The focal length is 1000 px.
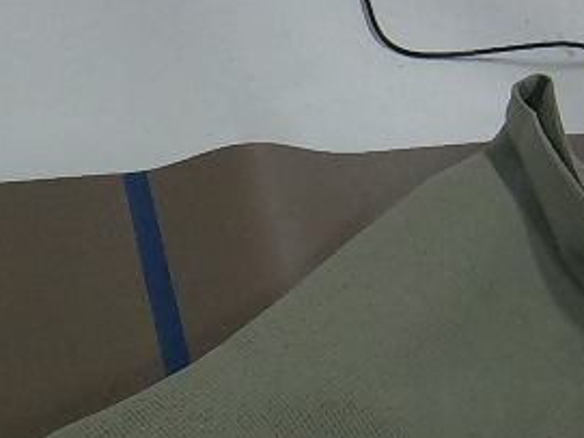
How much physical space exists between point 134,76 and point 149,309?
26.5 cm

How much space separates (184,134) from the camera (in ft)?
1.92

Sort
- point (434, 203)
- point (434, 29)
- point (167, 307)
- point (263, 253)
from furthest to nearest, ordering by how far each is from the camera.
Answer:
point (434, 29)
point (434, 203)
point (263, 253)
point (167, 307)

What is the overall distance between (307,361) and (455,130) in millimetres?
291

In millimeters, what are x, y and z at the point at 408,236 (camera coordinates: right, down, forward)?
(48, 7, 418)

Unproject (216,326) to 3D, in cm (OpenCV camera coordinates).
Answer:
(-2.9, 4.1, 37.9)

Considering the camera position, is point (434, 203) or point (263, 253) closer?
point (263, 253)

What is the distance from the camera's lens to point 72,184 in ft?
1.35

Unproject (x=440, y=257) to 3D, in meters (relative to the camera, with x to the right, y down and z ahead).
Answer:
(0.061, 0.016, 0.414)

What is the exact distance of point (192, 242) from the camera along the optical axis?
0.40m

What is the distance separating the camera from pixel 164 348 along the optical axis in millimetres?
368

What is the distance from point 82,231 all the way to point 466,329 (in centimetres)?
15.6

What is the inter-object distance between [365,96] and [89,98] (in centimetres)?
16.9

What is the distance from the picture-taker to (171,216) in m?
0.41

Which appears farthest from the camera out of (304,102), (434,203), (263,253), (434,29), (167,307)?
(434,29)

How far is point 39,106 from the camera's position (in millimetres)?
581

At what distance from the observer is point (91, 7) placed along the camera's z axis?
64.5cm

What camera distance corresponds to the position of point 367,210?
1.421 feet

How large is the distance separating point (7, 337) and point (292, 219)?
0.417 feet

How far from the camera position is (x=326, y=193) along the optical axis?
433 millimetres

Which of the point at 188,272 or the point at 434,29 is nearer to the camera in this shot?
the point at 188,272

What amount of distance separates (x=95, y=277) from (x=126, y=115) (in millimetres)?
222

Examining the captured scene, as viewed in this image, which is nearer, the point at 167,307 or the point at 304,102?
the point at 167,307
